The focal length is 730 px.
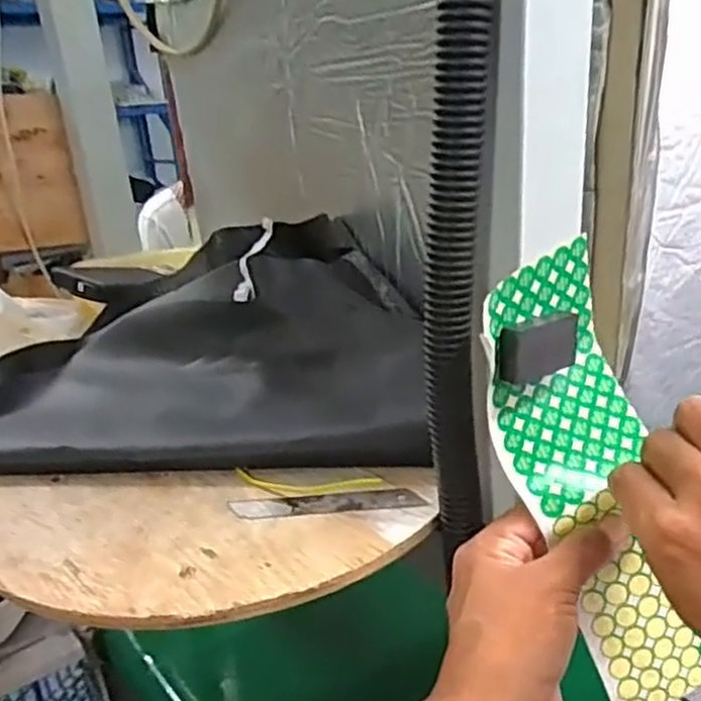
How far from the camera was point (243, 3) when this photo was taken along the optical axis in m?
0.635

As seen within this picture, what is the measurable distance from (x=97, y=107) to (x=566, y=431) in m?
0.573

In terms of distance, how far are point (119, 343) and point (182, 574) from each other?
262mm

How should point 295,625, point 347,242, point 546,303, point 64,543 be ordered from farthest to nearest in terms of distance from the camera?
point 295,625 → point 347,242 → point 64,543 → point 546,303

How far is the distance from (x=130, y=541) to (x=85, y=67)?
1.675 feet

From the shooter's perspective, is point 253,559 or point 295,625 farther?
point 295,625

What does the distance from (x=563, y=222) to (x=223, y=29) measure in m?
0.445

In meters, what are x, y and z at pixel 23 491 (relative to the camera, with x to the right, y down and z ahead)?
(-0.193, 0.084, 0.425)

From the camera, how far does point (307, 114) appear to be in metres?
0.598

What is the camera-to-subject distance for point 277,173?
65.4cm

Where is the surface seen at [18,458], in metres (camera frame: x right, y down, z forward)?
(-0.199, 0.066, 0.434)

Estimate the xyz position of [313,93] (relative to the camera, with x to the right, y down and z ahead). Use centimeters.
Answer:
(-2.8, -19.0, 58.2)

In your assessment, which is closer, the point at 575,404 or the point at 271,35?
the point at 575,404

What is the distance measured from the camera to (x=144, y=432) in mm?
442

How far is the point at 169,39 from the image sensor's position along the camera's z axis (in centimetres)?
74.5

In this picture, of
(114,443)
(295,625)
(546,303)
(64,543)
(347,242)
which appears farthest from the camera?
(295,625)

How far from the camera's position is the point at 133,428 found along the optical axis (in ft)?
1.471

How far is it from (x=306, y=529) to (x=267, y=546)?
0.88 inches

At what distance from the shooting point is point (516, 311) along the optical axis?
32.1 centimetres

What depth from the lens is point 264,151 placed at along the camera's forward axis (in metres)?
0.662

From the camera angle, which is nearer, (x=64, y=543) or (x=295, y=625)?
(x=64, y=543)

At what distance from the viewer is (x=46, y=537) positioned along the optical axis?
0.374m

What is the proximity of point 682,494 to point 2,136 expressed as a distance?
67.3 centimetres
